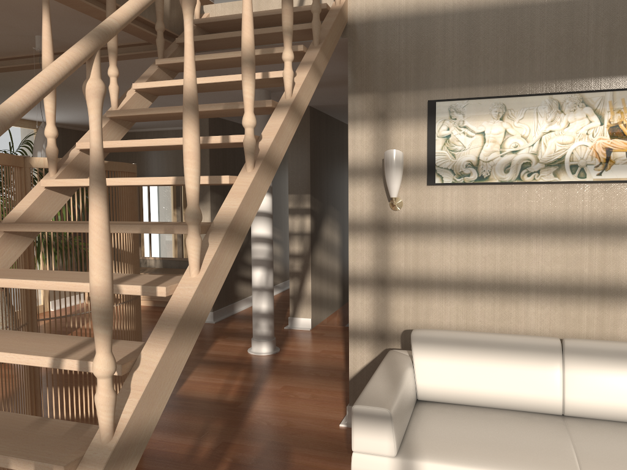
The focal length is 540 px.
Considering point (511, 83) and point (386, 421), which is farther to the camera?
point (511, 83)

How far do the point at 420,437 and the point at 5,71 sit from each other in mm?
3884

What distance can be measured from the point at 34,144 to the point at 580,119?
10.7 ft

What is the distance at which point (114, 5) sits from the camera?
2.67m

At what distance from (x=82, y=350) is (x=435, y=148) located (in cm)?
227

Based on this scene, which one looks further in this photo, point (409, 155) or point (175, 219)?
point (175, 219)

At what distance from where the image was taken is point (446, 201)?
3.17 m

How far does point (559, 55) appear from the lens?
293 cm

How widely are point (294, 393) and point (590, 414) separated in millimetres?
2067

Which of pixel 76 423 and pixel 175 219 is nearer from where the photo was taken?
pixel 76 423

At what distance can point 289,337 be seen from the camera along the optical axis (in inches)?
220

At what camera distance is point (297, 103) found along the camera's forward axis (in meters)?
2.44

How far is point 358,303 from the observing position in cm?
337

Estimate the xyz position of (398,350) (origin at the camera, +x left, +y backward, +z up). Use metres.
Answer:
(-0.48, -3.05, -0.65)

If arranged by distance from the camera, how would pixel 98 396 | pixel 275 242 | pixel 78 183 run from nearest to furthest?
pixel 98 396 → pixel 78 183 → pixel 275 242

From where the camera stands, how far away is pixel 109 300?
1.27 meters

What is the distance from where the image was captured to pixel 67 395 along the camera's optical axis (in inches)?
157

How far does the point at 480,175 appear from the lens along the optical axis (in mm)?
3084

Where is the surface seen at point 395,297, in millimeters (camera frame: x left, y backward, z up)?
(-497, -3301, -378)

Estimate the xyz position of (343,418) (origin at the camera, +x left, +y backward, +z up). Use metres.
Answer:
(-0.20, -3.54, -1.20)

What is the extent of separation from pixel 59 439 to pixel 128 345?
0.31 meters

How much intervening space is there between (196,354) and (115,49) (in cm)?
307

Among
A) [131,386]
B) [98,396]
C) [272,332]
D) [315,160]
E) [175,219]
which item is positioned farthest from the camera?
[175,219]
